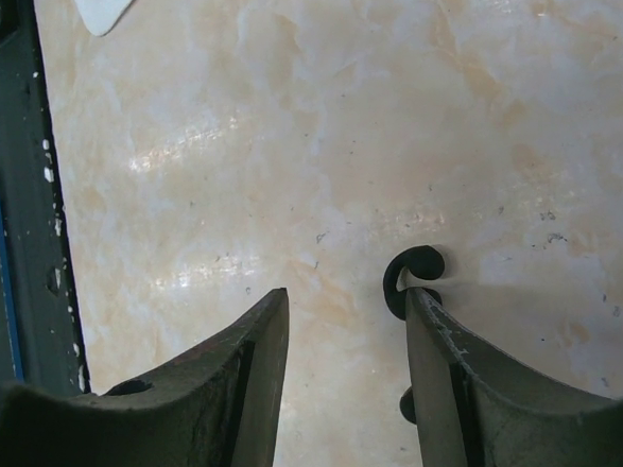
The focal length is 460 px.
From the viewpoint of this photo, the table at x=568, y=137 is 0.135 metres away.
From the lens, the point at x=101, y=322 is about 0.275 metres away.
The range from the camera to the point at x=603, y=1 is 0.129 metres.
Measured from the camera, the point at x=249, y=427 is 0.091 metres away.
Of the point at x=142, y=72 and the point at x=388, y=447, the camera is farther from the point at x=142, y=72.
In camera coordinates, the point at x=378, y=94 has a depth of 0.172 metres.
The point at x=81, y=110 has a depth from the camera of 0.280 metres.
